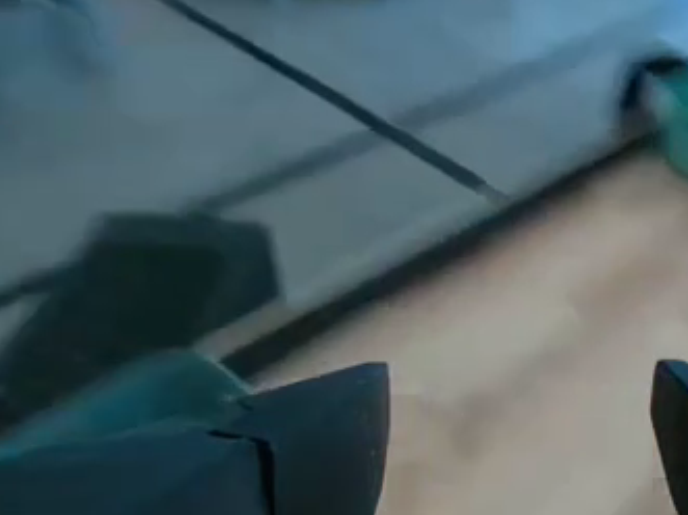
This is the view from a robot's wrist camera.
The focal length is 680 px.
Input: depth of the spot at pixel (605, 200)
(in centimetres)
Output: About 51.8 cm.
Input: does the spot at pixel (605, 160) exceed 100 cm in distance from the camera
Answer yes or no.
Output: no
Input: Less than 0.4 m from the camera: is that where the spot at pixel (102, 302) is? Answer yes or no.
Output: no
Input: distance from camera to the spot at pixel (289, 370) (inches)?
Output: 16.3 in or so.
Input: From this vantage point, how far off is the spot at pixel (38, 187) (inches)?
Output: It's 90.0 in away.
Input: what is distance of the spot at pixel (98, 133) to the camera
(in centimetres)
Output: The camera is 253.3 cm from the spot at pixel (98, 133).
